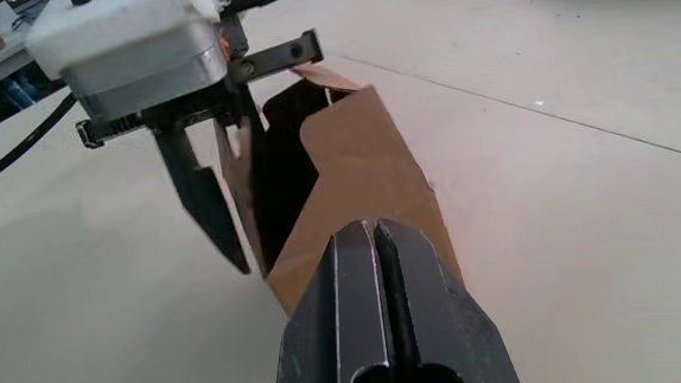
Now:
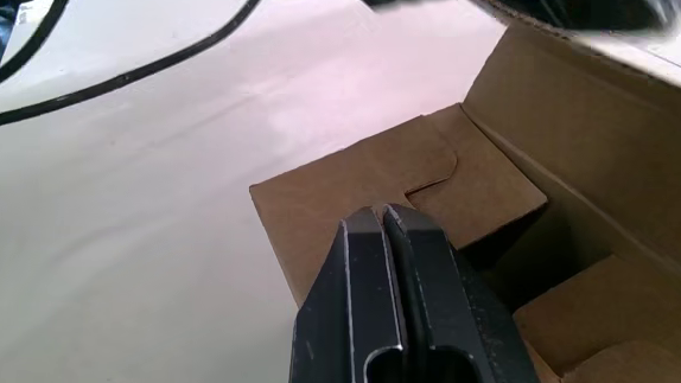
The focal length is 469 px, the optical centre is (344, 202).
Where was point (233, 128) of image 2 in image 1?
[161, 213]
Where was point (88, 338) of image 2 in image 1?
[104, 378]
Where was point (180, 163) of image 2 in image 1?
[130, 248]
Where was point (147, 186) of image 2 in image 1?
[110, 272]
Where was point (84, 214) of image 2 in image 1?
[68, 305]
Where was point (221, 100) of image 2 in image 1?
[145, 195]
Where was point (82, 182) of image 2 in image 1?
[56, 285]
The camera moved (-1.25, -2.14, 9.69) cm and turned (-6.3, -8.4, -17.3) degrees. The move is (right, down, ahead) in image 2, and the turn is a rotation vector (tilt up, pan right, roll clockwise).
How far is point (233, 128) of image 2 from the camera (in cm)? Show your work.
Same point in image 1: (161, 213)
Lens distortion: small
With the camera's turn undone = (161, 213) rotated by (6.3, 8.4, 17.3) degrees = (247, 120)
Disparity in x = 247 - 233 = 14 px
Pixels from centre = 247 - 344 = -97 px
Depth = (focal length * move right - pixels from centre * move ahead) / disparity = (469 * (-1.25) - (-97) * 9.69) / 14 = (-586.25 - (-939.93)) / 14 = 353.68 / 14 = 25.3 cm
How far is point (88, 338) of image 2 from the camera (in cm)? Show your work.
Same point in image 1: (104, 378)
Lens distortion: small
With the camera's turn undone = (104, 378) rotated by (6.3, 8.4, 17.3) degrees = (160, 251)
Disparity in y = 251 - 338 = -87 px
Pixels from centre = 251 - 202 = 49 px
Depth = (focal length * move down - pixels from centre * move ahead) / disparity = (469 * (-2.14) - 49 * 9.69) / (-87) = (-1003.66 - 474.81) / (-87) = -1478.47 / (-87) = 17.0 cm
